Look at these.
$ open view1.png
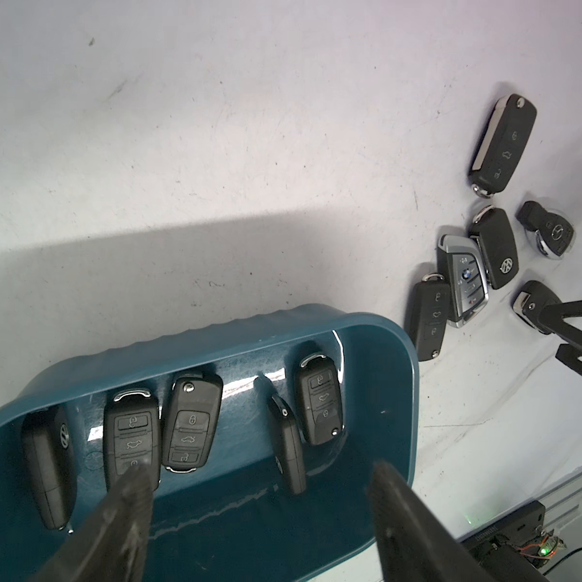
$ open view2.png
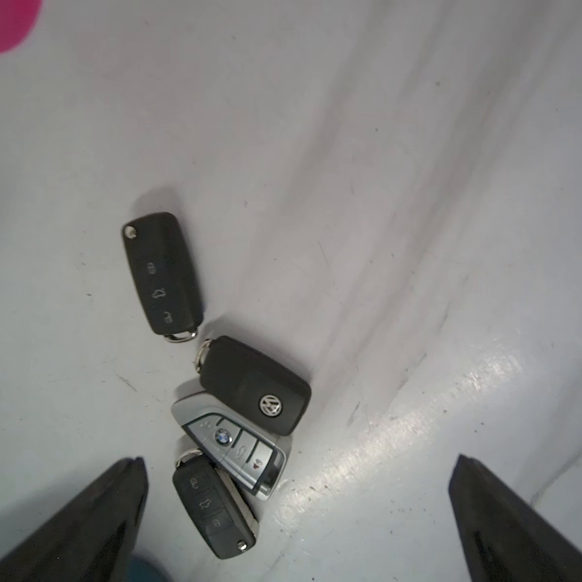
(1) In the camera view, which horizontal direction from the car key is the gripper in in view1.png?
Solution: Left.
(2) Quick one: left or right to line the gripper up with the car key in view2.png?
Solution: Left.
